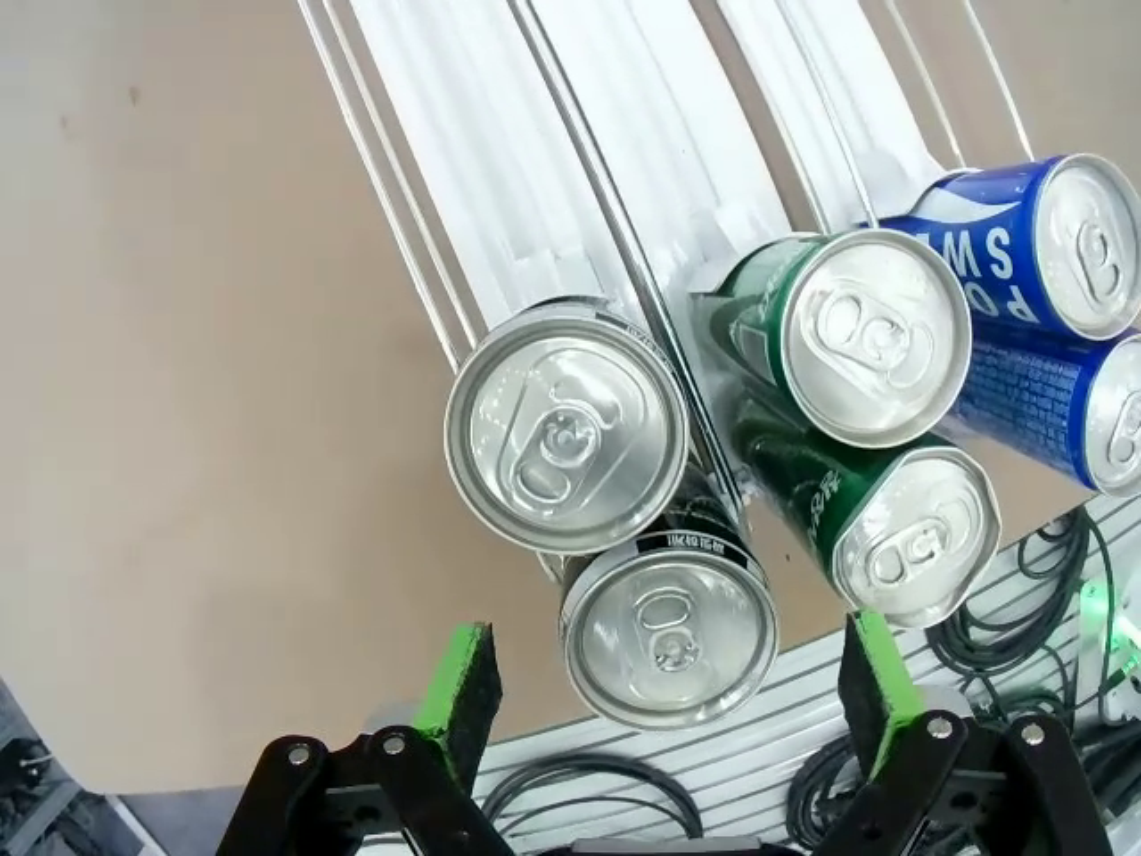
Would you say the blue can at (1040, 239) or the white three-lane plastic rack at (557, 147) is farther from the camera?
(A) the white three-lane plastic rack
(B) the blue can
A
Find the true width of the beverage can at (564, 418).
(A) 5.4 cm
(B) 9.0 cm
A
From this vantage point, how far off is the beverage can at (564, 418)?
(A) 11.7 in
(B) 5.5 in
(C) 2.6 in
B
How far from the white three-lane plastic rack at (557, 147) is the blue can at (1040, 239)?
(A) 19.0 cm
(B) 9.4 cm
A
